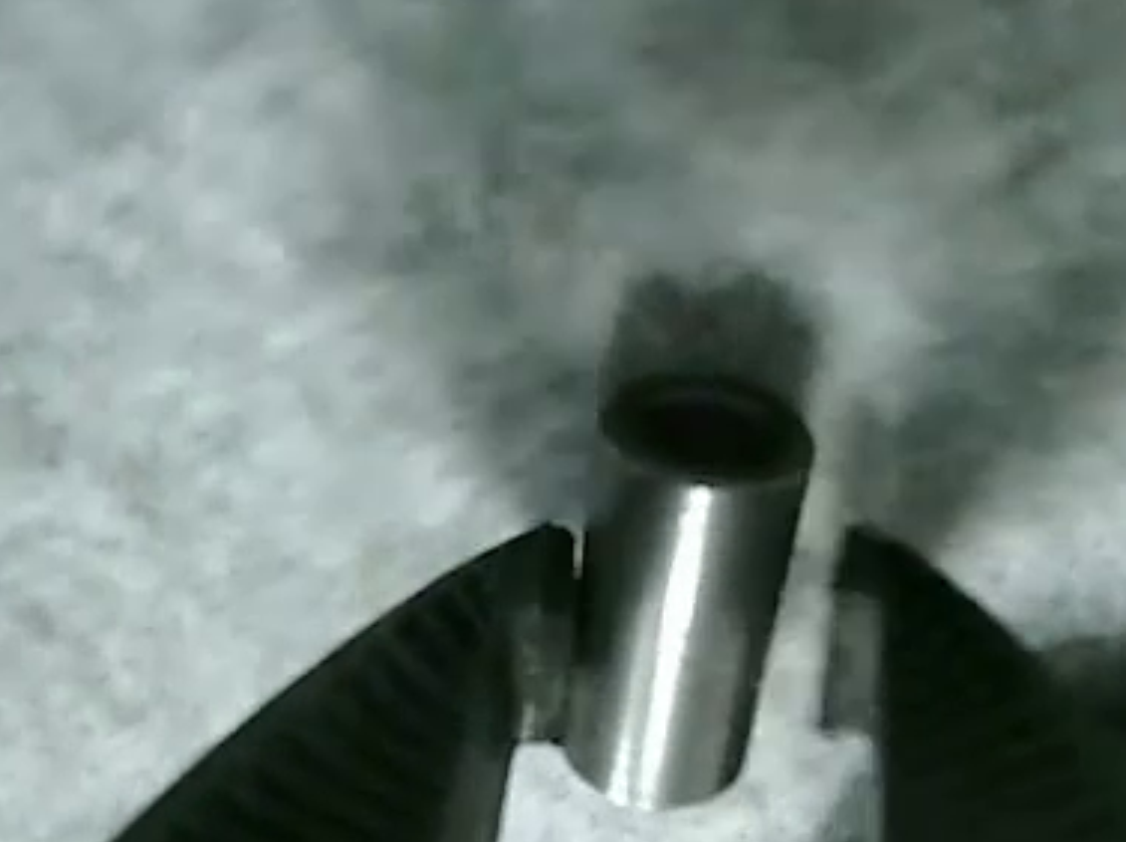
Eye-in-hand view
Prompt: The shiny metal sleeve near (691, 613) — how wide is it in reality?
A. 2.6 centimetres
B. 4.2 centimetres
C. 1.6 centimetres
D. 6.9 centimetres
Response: C. 1.6 centimetres

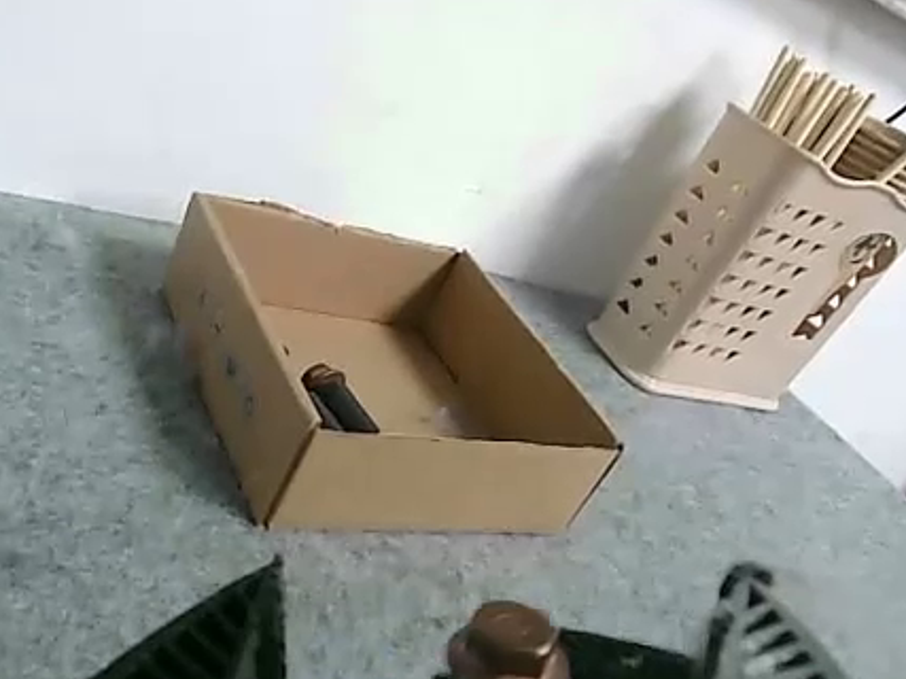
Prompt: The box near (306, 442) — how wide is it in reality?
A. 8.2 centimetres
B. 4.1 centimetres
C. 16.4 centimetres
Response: C. 16.4 centimetres

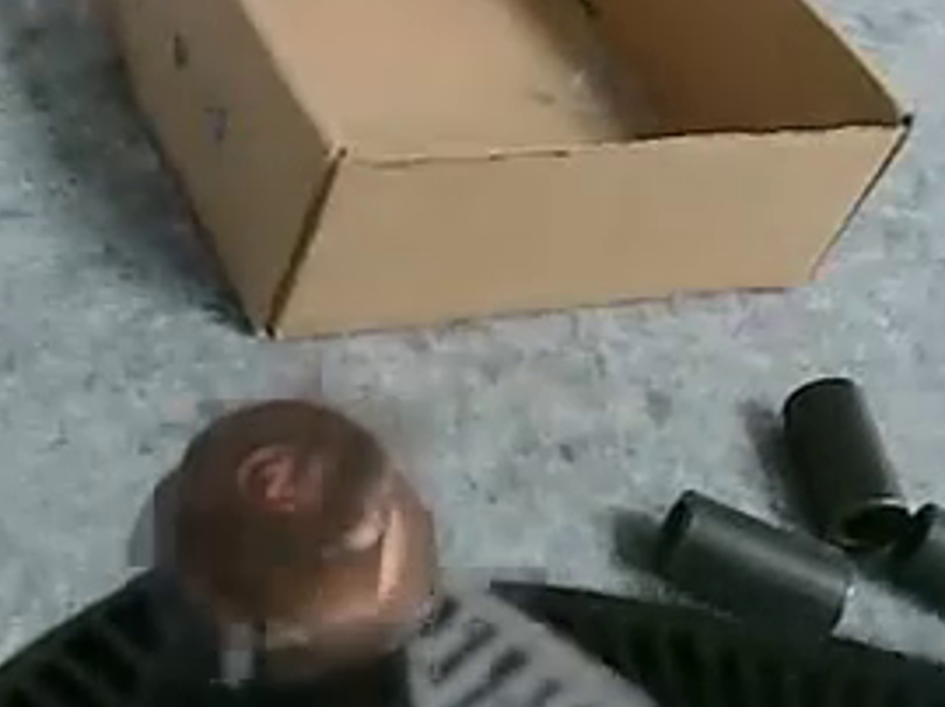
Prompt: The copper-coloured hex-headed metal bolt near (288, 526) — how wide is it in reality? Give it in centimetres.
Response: 2.0 centimetres.

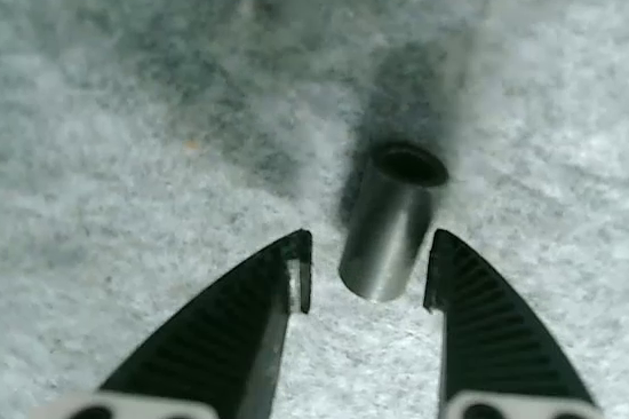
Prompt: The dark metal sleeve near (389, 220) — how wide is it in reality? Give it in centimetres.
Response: 1.6 centimetres.

